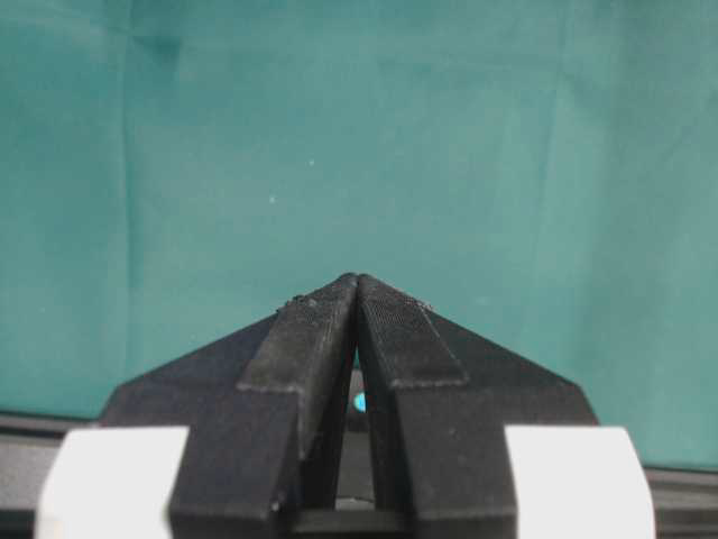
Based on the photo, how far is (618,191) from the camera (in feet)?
1.384

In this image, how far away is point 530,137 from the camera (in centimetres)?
41.6

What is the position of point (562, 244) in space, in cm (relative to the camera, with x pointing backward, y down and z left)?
(-42.9, -1.2, -13.0)

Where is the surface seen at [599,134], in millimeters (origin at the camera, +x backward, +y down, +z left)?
(-415, -76, -147)

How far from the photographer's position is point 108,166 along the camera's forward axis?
16.58 inches

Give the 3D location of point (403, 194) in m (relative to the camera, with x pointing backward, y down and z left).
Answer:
(-0.423, -0.042, -0.034)

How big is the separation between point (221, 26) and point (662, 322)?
1.042 feet

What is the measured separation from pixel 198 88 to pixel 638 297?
29.2 centimetres

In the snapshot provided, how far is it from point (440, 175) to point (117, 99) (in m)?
0.193

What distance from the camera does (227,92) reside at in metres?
0.411

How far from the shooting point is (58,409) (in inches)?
17.93

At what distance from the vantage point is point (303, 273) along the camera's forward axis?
1.424 feet

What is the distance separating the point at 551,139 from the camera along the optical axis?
416mm

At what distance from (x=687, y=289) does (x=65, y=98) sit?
15.27 inches

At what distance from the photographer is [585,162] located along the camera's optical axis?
0.418 metres

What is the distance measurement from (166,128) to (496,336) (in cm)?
23.5

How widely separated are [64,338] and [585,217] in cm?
32.7

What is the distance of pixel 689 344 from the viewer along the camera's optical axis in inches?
17.40
